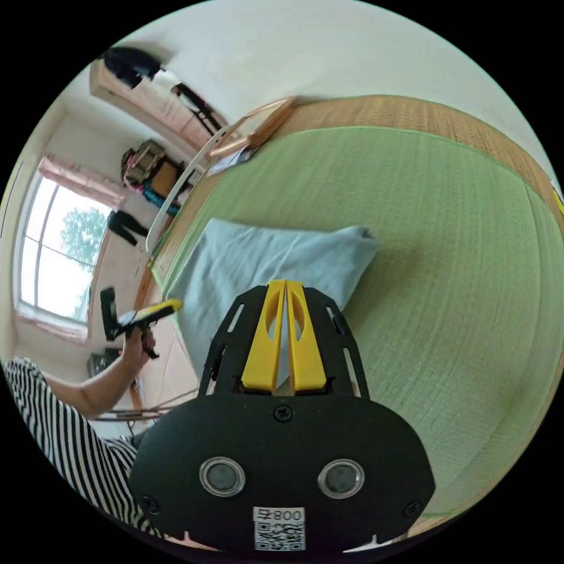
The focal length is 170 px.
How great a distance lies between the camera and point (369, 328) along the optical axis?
0.25m

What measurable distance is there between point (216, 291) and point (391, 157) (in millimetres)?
560

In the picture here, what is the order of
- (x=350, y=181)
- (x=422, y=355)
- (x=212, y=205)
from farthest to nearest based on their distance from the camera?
(x=212, y=205), (x=350, y=181), (x=422, y=355)

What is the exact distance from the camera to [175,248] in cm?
71.6

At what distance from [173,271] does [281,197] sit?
559mm

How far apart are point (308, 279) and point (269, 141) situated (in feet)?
2.33

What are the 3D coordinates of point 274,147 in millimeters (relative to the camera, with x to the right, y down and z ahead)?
(-43, -569, 533)

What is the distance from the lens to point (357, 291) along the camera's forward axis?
273 mm

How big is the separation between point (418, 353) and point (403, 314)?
6.8cm

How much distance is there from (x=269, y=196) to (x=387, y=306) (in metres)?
0.43

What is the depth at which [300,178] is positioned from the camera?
1.352ft

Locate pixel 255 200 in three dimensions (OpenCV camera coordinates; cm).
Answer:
(-9.5, -28.0, 48.7)

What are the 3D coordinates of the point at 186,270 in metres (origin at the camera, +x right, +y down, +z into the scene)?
(-0.323, -0.056, 0.489)

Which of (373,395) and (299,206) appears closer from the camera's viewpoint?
(373,395)

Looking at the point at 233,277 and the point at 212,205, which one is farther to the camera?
the point at 212,205

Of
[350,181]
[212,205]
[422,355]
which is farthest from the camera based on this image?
[212,205]

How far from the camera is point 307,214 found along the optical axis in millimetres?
369

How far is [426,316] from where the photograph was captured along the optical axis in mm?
202

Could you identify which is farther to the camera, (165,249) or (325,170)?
(165,249)

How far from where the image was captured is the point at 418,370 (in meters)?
0.18

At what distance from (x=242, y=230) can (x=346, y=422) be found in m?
0.41

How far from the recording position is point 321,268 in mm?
285

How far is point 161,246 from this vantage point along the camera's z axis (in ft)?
2.78
